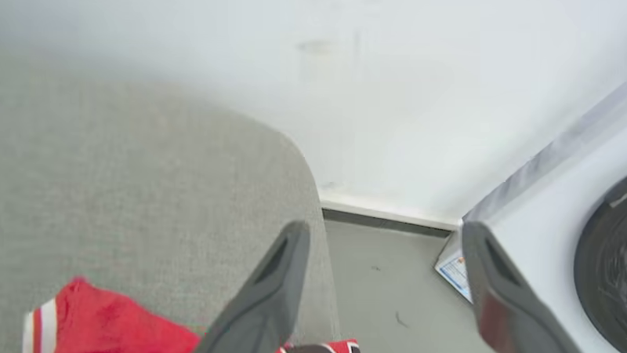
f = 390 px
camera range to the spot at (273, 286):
8.5 centimetres
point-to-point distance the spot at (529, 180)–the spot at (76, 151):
67.1 centimetres
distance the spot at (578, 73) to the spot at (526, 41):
12.3 centimetres
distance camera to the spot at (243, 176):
34.9 centimetres
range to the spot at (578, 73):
56.3 centimetres
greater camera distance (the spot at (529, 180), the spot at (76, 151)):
the spot at (529, 180)
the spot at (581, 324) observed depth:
67.0 centimetres
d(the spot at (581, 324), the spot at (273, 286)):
84.3 centimetres
